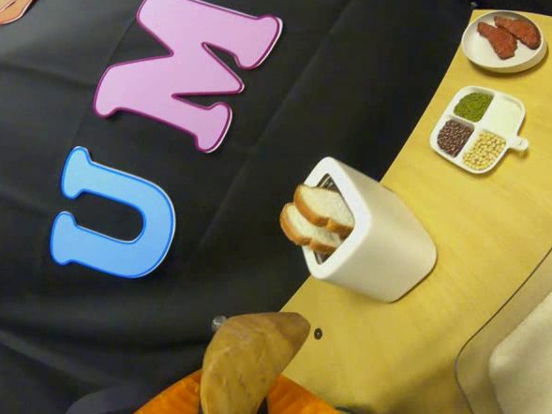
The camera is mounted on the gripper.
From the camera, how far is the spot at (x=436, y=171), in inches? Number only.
18.2

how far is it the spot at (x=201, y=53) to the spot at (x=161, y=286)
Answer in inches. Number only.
23.4

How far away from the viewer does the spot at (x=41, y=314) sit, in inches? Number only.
22.4

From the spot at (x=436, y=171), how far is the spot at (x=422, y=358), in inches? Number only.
13.1

